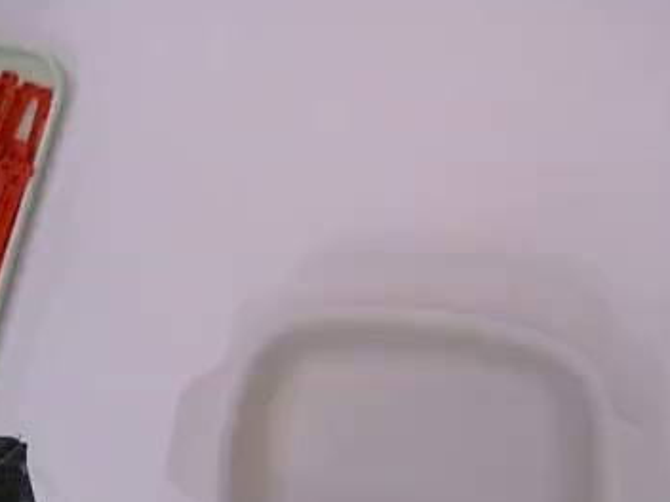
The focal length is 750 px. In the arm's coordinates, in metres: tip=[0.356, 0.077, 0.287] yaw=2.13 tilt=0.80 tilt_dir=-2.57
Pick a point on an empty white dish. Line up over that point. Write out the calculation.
Empty white dish: pixel (423, 447)
Where the gripper would land: (405, 472)
Offset right in the image ~ 0.009 m
Offset up in the image ~ 0.012 m
Image right, in the arm's axes = (cos(yaw), sin(yaw)) = (cos(2.13), sin(2.13)) = (-0.531, 0.848)
Image up, in the arm's axes = (-sin(yaw), cos(yaw)) = (-0.848, -0.531)
Move = offset right * image right + offset up * image up = 0.009 * (-0.531, 0.848) + 0.012 * (-0.848, -0.531) = (-0.015, 0.001) m
Goal = tip + move = (0.356, 0.077) + (-0.015, 0.001) = (0.341, 0.078) m
Length of the move = sqrt((-0.015)**2 + 0.001**2) = 0.015 m
Lined up to begin with (within 0.02 m)? 0.015 < 0.02, so yes
